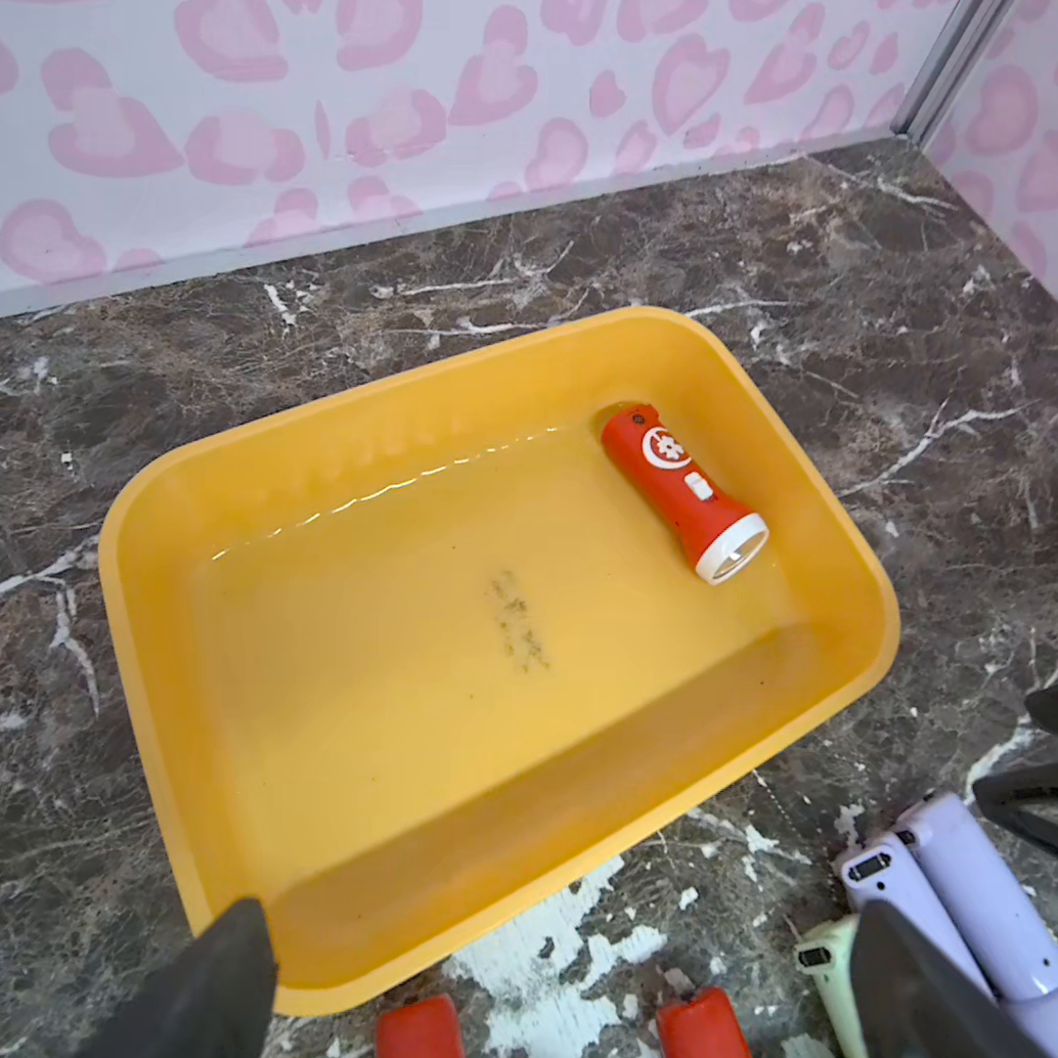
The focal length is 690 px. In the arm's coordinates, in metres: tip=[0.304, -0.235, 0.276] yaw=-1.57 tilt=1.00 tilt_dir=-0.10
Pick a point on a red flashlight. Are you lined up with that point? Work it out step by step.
Red flashlight: pixel (421, 1051)
Spot straight below the gripper: (469, 957)
Offset right in the image ≈ -0.019 m
Offset up in the image ≈ -0.031 m
Image right, in the arm's axes = (cos(yaw), sin(yaw)) = (cos(-1.57), sin(-1.57)) = (0.001, -1.000)
Image up, in the arm's axes = (-sin(yaw), cos(yaw)) = (1.000, 0.001)
Move = offset right × image right + offset up × image up = -0.019 × (0.001, -1.000) + (-0.031) × (1.000, 0.001) = (-0.031, 0.019) m
Target = tip + move = (0.304, -0.235) + (-0.031, 0.019) = (0.273, -0.216) m
Distance to move = √((-0.031)² + 0.019²) = 0.036 m
Lined up (within 0.02 m)? 0.036 ≥ 0.02, so no
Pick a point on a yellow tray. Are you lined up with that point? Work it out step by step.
Yellow tray: pixel (448, 680)
Spot straight below the gripper: (469, 957)
Offset right in the image ≈ -0.020 m
Offset up in the image ≈ 0.122 m
Image right, in the arm's axes = (cos(yaw), sin(yaw)) = (cos(-1.57), sin(-1.57)) = (0.001, -1.000)
Image up, in the arm's axes = (-sin(yaw), cos(yaw)) = (1.000, 0.001)
Move = offset right × image right + offset up × image up = -0.020 × (0.001, -1.000) + 0.122 × (1.000, 0.001) = (0.122, 0.020) m
Target = tip + move = (0.304, -0.235) + (0.122, 0.020) = (0.426, -0.215) m
Distance to move = √(0.122² + 0.020²) = 0.124 m
Lined up (within 0.02 m)? 0.124 ≥ 0.02, so no
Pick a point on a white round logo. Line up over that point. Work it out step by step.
White round logo: pixel (666, 454)
Spot straight below the gripper: (469, 957)
Offset right in the image ≈ 0.100 m
Offset up in the image ≈ 0.250 m
Image right, in the arm's axes = (cos(yaw), sin(yaw)) = (cos(-1.57), sin(-1.57)) = (0.001, -1.000)
Image up, in the arm's axes = (-sin(yaw), cos(yaw)) = (1.000, 0.001)
Move = offset right × image right + offset up × image up = 0.100 × (0.001, -1.000) + 0.250 × (1.000, 0.001) = (0.250, -0.100) m
Target = tip + move = (0.304, -0.235) + (0.250, -0.100) = (0.554, -0.335) m
Distance to move = √(0.250² + (-0.100)²) = 0.269 m
Already lined up (within 0.02 m)? 0.269 ≥ 0.02, so no
